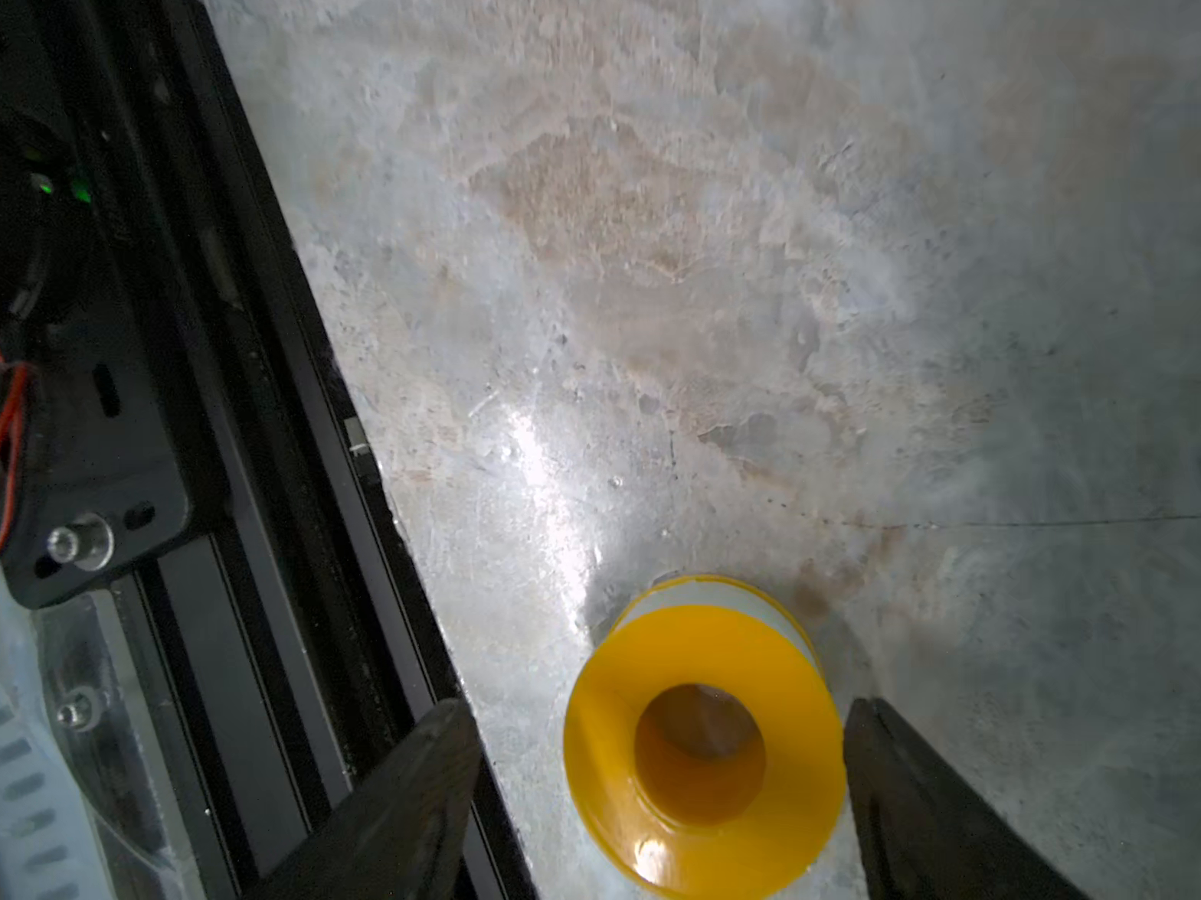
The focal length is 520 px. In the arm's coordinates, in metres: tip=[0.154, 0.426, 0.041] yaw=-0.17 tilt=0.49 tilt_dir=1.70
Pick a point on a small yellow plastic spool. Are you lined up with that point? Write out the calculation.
Small yellow plastic spool: pixel (677, 796)
Going straight down, the gripper lands at: (665, 690)
Error right in the picture: about 0.002 m
Error up in the picture: about -0.024 m
Picture right, in the arm's axes = (cos(yaw), sin(yaw)) = (cos(-0.17), sin(-0.17)) = (0.986, -0.169)
Picture up, in the arm's axes = (-sin(yaw), cos(yaw)) = (0.169, 0.986)
Move = error right * picture right + error up * picture up = 0.002 * (0.986, -0.169) + (-0.024) * (0.169, 0.986) = (-0.002, -0.024) m
Target = tip + move = (0.154, 0.426) + (-0.002, -0.024) = (0.152, 0.402) m
Distance to move = sqrt((-0.002)^2 + (-0.024)^2) = 0.024 m
Lined up (within 0.02 m)? 0.024 >= 0.02, so no
